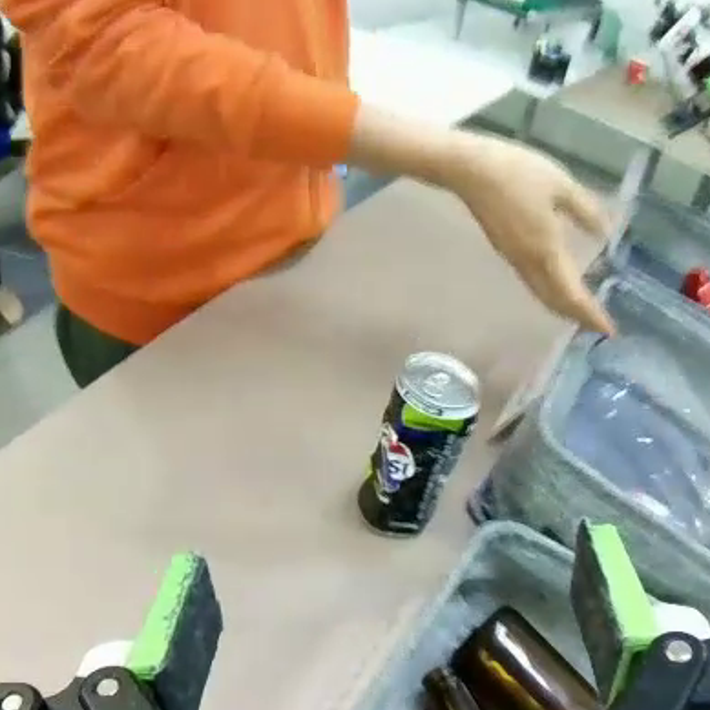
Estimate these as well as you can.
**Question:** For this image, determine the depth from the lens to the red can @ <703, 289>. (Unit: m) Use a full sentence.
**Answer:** The red can @ <703, 289> sits 0.709 m from the camera.

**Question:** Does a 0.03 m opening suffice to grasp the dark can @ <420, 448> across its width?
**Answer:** No

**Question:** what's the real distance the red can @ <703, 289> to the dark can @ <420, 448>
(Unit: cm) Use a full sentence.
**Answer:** Going straight from the red can @ <703, 289> to the dark can @ <420, 448> covers 55.2 cm.

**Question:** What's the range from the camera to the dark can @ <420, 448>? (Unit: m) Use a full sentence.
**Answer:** From where the picture was taken, the dark can @ <420, 448> is about 0.423 m away.

